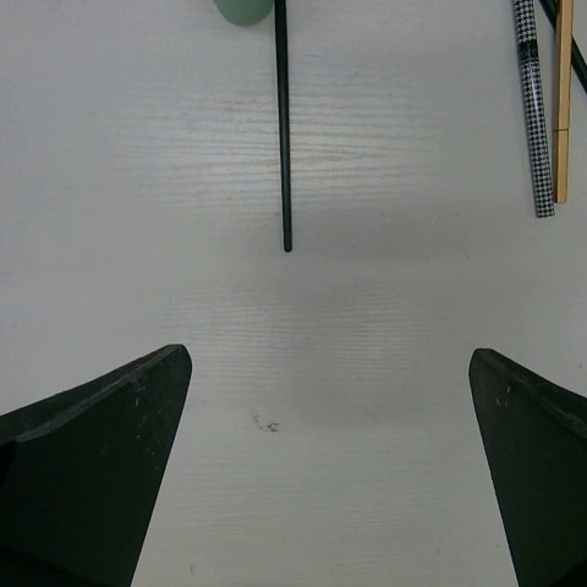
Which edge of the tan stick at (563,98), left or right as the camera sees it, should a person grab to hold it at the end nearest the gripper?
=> left
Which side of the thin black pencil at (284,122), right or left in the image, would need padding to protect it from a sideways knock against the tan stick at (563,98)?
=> right
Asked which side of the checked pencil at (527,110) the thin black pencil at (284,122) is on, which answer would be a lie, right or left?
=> right
